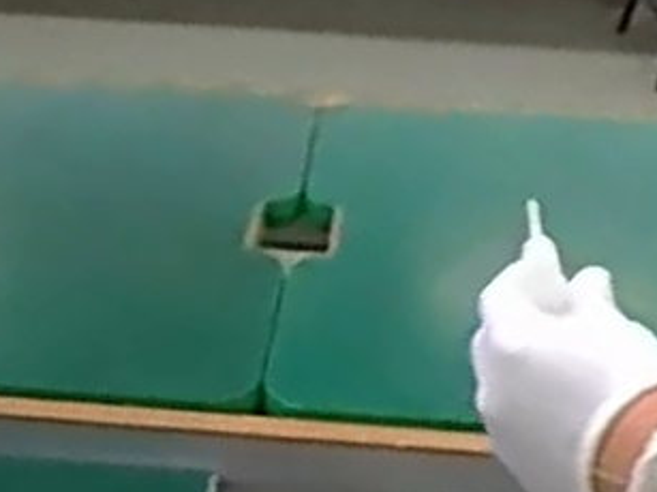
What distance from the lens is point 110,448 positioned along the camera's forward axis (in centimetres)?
106.1

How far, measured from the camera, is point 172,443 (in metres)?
1.051

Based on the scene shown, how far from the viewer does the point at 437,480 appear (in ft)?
3.419

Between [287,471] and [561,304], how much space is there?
36.4 centimetres

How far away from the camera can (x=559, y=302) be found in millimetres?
739

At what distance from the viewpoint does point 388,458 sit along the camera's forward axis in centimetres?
104.1

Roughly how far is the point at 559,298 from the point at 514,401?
70 mm

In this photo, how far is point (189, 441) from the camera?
1050 millimetres

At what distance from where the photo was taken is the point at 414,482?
3.429 feet

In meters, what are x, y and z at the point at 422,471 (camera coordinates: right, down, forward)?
(0.062, 0.150, 1.040)

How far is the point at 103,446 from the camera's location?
3.477 feet

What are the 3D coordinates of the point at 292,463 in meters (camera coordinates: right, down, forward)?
(-0.024, 0.145, 1.050)

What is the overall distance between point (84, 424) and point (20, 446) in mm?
46

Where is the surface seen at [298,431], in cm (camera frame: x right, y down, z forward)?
(-2.0, 12.3, 104.1)

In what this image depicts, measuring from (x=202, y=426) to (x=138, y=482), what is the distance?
0.190 ft

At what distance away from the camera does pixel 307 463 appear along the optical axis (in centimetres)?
104.6

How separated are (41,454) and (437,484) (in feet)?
0.876
